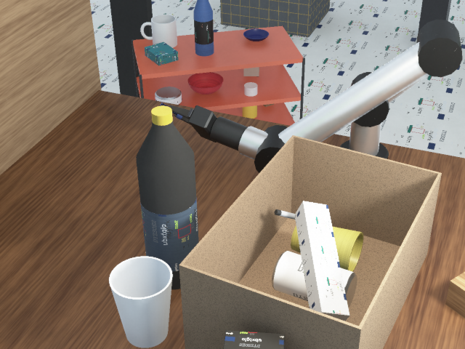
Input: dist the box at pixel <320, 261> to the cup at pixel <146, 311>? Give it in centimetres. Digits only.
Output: 27.3
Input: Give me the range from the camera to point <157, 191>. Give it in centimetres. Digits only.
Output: 108.9
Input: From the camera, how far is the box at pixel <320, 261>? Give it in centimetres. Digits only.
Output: 110.8
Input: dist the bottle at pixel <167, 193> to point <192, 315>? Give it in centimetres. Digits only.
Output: 18.5
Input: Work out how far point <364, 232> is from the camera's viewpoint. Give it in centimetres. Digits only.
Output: 129.9
